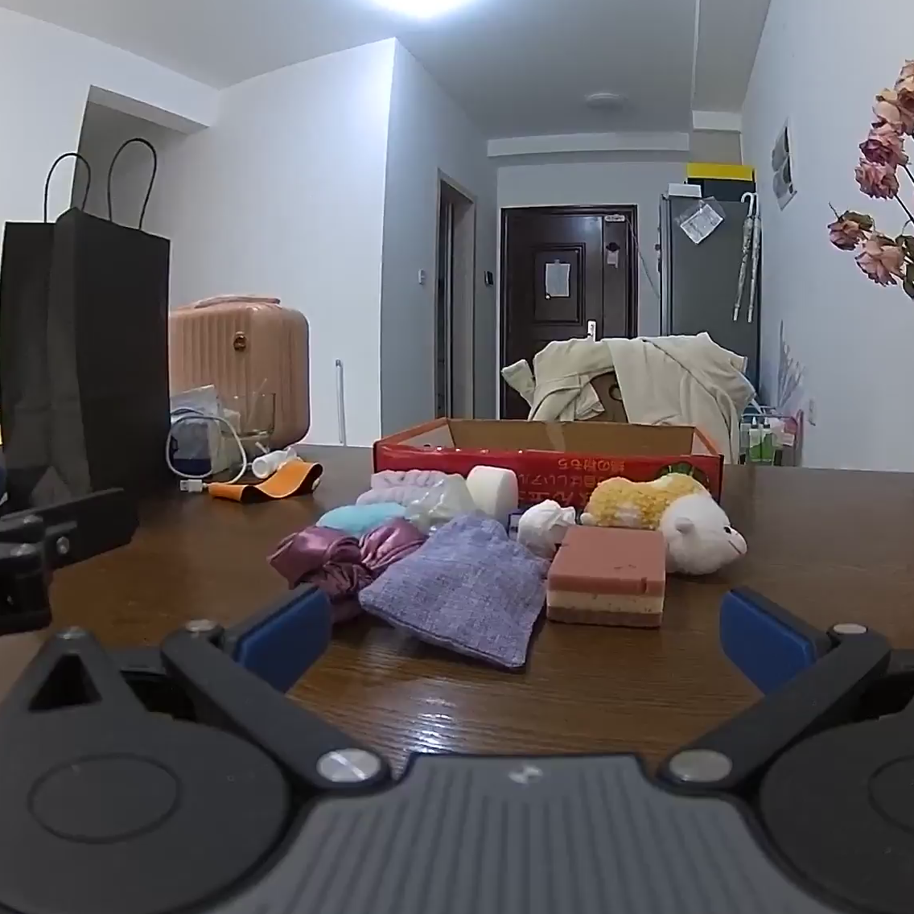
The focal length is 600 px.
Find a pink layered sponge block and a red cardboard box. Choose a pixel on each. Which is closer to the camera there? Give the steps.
Pink layered sponge block: at (610, 578), depth ≈ 34.0 cm
Red cardboard box: at (549, 460), depth ≈ 53.4 cm
Comparison: 34.0 < 53.4
Closer to the camera: pink layered sponge block
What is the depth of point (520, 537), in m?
0.445
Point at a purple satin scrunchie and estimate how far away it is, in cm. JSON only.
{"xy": [333, 560], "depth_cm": 32.3}
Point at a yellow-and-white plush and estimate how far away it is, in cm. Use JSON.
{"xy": [675, 512], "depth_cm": 43.6}
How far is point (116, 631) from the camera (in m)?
0.296
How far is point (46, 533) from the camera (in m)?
0.125
